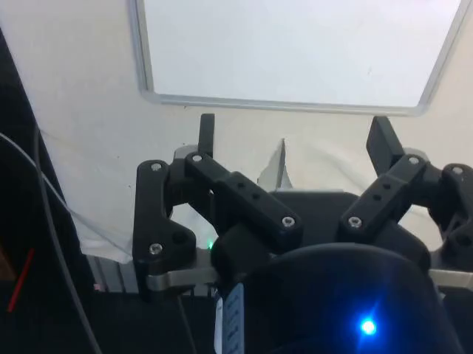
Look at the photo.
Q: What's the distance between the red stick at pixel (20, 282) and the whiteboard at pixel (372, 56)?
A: around 93.5 cm
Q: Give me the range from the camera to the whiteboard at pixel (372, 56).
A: around 56.9 cm
